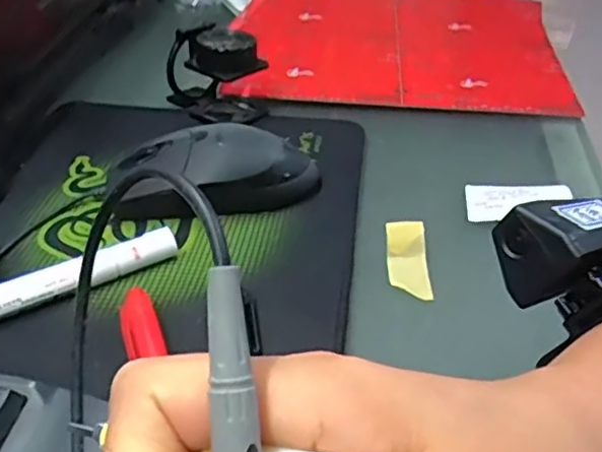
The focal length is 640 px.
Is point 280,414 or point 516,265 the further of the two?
point 516,265

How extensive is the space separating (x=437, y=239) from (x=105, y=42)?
320 millimetres

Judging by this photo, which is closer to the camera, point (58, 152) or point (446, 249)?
point (446, 249)

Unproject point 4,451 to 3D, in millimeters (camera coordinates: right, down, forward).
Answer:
(-97, 74, 217)

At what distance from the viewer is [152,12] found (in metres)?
0.60

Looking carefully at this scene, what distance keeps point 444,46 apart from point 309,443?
0.45 m

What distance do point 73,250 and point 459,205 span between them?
207mm

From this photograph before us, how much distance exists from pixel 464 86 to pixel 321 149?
13.6 centimetres

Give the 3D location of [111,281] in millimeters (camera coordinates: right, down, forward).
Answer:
(-89, 26, 310)

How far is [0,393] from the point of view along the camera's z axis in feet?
0.74

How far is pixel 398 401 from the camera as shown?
0.452 ft

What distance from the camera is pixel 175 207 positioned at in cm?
34.8

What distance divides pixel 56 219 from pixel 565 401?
0.28 meters

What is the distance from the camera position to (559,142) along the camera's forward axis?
0.41 meters

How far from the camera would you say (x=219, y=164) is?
339mm

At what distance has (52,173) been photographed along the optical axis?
0.39 meters

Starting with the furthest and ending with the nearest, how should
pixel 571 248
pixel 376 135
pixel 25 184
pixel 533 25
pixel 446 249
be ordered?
1. pixel 533 25
2. pixel 376 135
3. pixel 25 184
4. pixel 446 249
5. pixel 571 248

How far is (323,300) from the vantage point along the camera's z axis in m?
0.29

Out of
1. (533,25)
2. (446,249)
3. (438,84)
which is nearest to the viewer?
(446,249)

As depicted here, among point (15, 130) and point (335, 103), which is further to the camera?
point (335, 103)

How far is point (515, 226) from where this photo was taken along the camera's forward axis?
0.22 metres

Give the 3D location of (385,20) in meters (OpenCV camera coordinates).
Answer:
(0.073, -0.176, 0.554)

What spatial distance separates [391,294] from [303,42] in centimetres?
27.7
